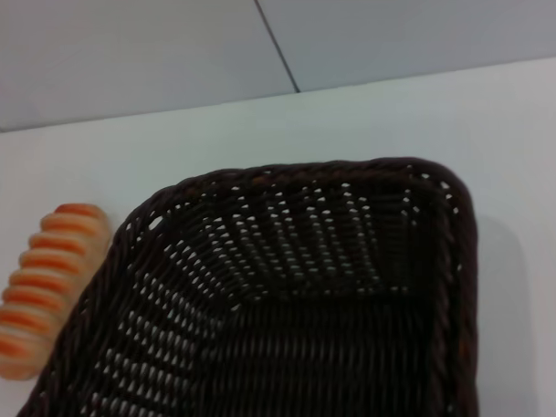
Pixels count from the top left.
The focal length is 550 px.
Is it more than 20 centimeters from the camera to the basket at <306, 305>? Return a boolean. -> true
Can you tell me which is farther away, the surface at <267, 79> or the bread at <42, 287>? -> the surface at <267, 79>
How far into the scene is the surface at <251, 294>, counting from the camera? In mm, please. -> approx. 387 millimeters
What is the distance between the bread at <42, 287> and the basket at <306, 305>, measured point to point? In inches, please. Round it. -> approx. 7 inches
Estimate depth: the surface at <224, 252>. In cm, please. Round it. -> approx. 35 centimeters
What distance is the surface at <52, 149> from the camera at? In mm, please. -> approx. 600 millimeters
